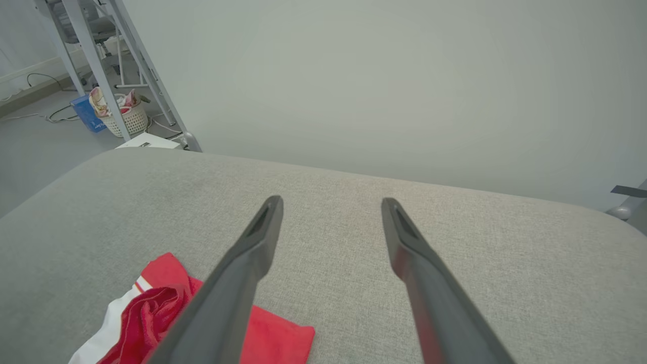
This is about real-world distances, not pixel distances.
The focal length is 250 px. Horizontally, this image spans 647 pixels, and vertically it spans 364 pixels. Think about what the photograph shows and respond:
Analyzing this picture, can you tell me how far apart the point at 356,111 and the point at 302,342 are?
460mm

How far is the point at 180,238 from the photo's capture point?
0.351m

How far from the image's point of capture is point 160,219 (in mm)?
385

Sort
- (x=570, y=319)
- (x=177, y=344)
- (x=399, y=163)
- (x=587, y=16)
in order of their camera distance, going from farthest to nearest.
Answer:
(x=399, y=163) → (x=587, y=16) → (x=570, y=319) → (x=177, y=344)

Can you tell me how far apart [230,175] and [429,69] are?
415 mm

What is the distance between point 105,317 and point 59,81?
329.7 centimetres

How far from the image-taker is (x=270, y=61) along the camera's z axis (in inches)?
22.07

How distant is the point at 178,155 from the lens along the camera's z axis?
548mm

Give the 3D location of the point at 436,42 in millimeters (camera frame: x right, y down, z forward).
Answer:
(197, -238, 418)

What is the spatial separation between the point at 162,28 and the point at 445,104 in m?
0.697

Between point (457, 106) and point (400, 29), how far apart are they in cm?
17.9

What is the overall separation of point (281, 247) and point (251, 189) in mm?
138

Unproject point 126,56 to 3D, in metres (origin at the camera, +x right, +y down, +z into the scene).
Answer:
(-1.831, -1.173, 2.263)

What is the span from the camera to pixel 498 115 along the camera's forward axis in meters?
0.456

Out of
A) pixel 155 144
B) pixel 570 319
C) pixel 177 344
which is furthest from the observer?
pixel 155 144

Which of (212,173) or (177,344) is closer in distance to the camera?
(177,344)

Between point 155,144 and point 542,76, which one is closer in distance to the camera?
point 542,76

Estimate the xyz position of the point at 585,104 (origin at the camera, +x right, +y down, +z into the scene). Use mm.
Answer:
(442, -129, 392)

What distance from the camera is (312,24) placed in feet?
1.553

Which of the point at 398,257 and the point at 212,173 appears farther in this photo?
the point at 212,173

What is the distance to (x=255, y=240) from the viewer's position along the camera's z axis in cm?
8.6

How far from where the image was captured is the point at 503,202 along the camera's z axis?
1.233 ft

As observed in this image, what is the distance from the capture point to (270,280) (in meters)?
0.292
